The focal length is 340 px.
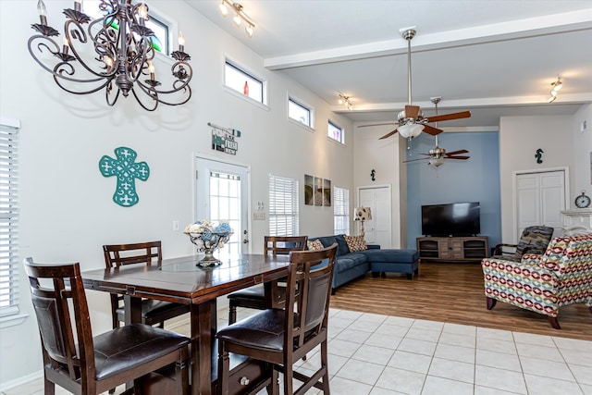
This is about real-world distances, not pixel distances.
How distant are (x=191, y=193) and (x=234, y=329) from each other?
2357mm

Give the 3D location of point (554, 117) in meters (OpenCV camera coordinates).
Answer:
(5.80, -1.80, 7.58)

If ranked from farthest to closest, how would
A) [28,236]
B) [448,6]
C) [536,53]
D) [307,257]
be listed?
[536,53] > [448,6] > [28,236] > [307,257]

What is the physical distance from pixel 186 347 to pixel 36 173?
1969mm

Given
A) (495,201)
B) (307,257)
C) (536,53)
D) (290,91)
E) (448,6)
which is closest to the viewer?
(307,257)

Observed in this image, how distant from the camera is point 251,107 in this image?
5148 millimetres

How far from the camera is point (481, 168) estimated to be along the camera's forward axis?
9.19 meters

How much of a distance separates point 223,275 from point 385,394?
1439 mm

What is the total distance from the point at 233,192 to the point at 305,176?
2309 millimetres

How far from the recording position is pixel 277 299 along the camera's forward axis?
2.70 meters

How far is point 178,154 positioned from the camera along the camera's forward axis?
390 cm

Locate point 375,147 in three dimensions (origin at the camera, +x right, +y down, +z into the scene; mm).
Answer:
(2140, -1352, 9148)

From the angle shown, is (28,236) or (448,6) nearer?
(28,236)

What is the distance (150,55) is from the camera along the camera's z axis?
346 centimetres

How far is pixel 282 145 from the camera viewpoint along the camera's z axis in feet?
19.6

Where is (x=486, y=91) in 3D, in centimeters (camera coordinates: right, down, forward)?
(365, -204, 650)

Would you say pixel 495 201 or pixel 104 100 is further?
pixel 495 201

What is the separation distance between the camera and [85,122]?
301cm

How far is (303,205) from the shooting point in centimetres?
669

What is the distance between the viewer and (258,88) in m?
5.50

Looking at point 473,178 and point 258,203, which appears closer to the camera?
point 258,203

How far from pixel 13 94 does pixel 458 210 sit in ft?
30.0

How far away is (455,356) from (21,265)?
11.9ft
